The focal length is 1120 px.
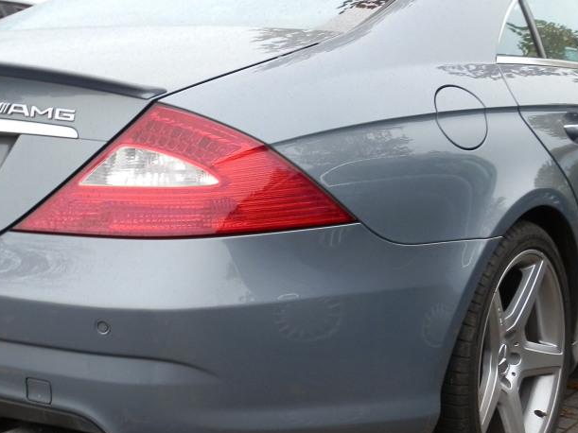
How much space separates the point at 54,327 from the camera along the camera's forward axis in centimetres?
224

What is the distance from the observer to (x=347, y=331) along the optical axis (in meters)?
2.40

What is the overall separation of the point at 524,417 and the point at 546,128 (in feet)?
2.72

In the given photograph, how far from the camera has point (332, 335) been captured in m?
2.38

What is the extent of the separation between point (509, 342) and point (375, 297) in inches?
31.1

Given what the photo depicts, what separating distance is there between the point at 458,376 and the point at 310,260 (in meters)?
0.64

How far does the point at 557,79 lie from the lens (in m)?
3.38

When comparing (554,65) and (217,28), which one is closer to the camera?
(217,28)

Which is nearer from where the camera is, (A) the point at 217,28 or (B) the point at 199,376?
(B) the point at 199,376

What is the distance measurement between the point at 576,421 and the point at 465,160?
59.9 inches

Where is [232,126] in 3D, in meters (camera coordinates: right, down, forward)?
(-0.12, -0.18, 2.28)

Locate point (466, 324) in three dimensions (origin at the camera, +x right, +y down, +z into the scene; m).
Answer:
(0.44, 0.27, 2.75)

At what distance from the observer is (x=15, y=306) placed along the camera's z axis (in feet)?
7.45

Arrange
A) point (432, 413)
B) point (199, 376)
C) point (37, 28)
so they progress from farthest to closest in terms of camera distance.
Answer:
point (37, 28) → point (432, 413) → point (199, 376)

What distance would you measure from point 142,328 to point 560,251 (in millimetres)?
1636

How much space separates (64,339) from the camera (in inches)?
88.0

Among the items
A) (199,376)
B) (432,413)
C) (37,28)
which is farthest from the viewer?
(37,28)

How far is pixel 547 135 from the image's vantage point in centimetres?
317

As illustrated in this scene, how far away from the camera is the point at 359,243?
7.94ft

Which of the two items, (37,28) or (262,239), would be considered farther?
(37,28)

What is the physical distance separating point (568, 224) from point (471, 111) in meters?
0.62

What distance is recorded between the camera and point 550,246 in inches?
125

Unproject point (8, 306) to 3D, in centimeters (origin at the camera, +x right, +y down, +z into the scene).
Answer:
(-58, 19, 228)
